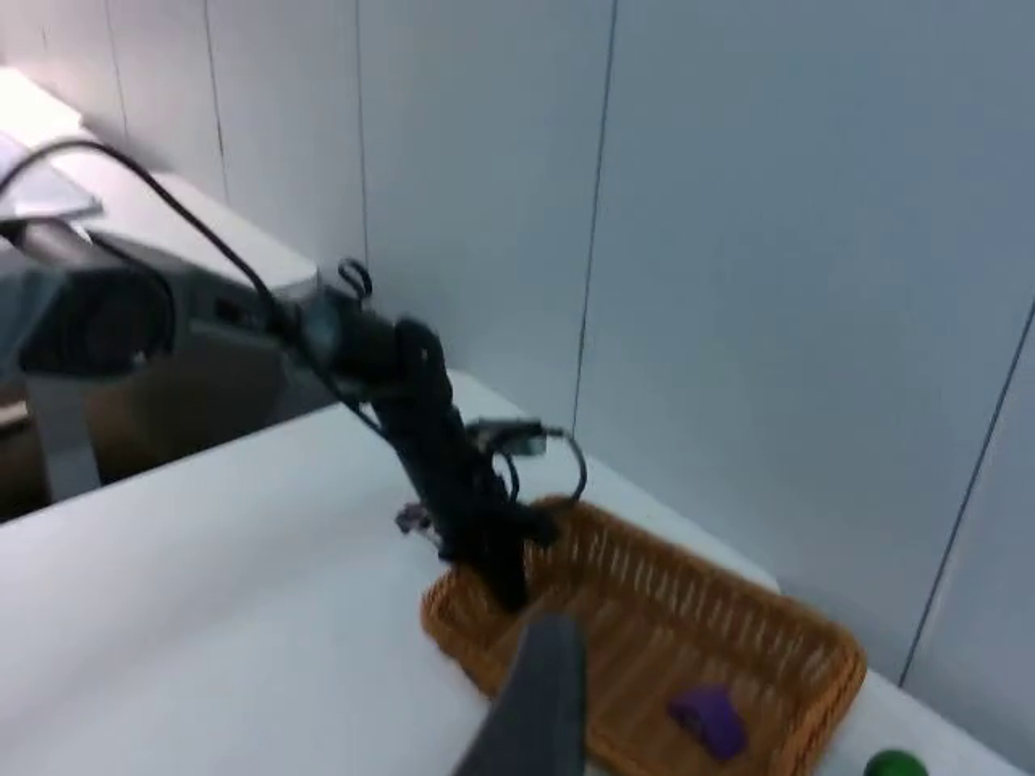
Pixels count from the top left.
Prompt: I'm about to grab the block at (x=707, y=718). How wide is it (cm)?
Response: 3.6 centimetres.

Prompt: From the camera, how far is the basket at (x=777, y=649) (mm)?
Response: 777 millimetres.

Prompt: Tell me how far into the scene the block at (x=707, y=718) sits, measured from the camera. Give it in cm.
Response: 72.0 centimetres.

